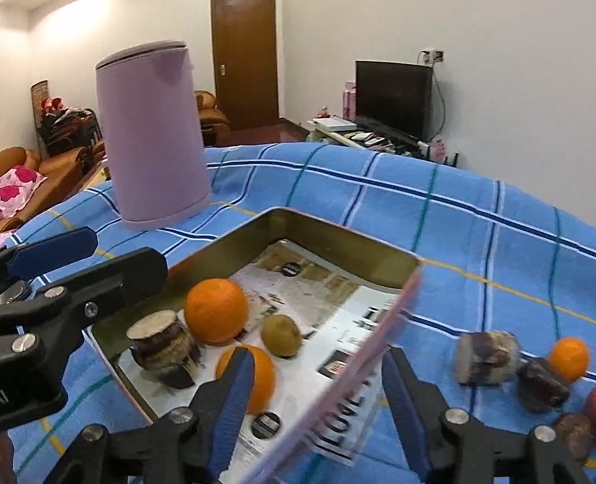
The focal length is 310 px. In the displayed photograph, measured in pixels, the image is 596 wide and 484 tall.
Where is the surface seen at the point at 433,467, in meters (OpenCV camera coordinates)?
(0.031, 0.053, 0.054)

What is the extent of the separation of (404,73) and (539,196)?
101.5cm

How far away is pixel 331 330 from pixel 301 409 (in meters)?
0.067

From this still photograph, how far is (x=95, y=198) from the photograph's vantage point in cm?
41.6

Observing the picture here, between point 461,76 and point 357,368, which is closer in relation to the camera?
point 357,368

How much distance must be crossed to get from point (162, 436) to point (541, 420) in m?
0.220

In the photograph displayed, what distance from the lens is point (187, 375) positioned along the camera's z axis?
0.180 meters

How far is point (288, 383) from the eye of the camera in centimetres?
18.4

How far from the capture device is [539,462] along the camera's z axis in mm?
43

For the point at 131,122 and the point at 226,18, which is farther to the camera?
the point at 226,18

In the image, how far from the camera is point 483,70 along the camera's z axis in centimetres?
116.9

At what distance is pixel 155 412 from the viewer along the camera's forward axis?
0.533ft

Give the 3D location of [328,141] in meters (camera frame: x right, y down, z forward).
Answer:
(0.222, -0.758, 2.258)

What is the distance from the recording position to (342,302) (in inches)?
9.60

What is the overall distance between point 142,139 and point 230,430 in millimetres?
339

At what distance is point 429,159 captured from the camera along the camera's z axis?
57.45 inches

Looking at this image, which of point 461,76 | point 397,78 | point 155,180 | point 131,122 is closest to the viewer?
point 131,122

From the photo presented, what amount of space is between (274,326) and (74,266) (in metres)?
0.271

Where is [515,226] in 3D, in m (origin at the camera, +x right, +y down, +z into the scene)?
(0.229, -0.023, 0.272)

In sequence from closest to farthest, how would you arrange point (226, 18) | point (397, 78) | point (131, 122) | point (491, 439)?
point (491, 439) < point (131, 122) < point (397, 78) < point (226, 18)

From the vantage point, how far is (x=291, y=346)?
0.194 metres

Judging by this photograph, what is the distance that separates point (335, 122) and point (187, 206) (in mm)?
2098
